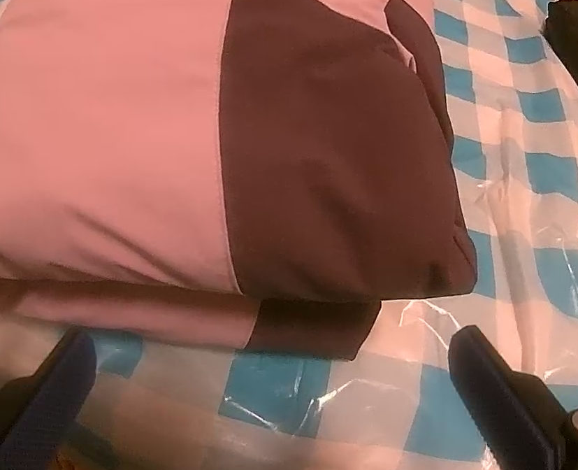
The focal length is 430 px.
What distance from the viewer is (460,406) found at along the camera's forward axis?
0.237 metres

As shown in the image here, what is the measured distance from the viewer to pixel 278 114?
16.1 cm

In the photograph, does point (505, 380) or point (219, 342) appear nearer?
point (505, 380)

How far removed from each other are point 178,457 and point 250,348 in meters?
0.082

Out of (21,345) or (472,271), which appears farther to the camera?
(21,345)

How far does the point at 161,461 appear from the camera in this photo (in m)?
0.224

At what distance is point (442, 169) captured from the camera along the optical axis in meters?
0.159

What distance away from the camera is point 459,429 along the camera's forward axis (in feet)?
0.761

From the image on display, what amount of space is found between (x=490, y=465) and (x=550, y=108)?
359 millimetres

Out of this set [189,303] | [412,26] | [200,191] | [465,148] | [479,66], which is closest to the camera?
[200,191]

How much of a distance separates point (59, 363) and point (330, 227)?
0.326ft

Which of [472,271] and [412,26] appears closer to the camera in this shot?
[472,271]

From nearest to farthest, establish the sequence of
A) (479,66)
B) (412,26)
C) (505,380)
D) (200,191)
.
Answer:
(505,380)
(200,191)
(412,26)
(479,66)

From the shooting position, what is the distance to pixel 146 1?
0.551ft

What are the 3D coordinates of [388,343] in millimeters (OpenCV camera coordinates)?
(60, 65, 250)

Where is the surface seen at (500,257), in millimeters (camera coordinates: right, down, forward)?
(158, 18, 297)

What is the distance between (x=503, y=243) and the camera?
30.1 centimetres

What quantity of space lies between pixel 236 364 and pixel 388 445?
101 mm

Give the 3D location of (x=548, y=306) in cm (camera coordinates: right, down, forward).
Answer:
(19.0, 5.4, 27.3)

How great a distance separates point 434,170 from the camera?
0.157 meters

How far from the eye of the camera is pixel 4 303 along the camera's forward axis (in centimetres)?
19.8

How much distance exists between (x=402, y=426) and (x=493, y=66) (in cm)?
40.1

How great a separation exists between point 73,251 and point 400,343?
190 mm
